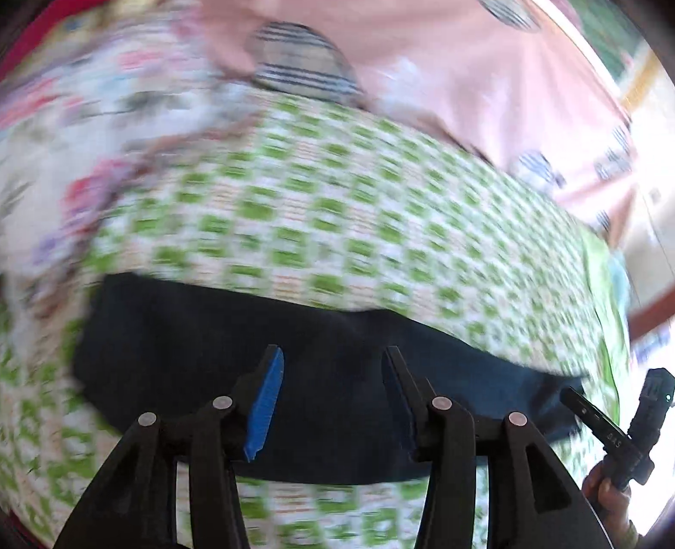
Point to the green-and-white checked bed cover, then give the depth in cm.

(337, 209), 31 centimeters

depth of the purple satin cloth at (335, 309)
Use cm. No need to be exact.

I can't spot any purple satin cloth.

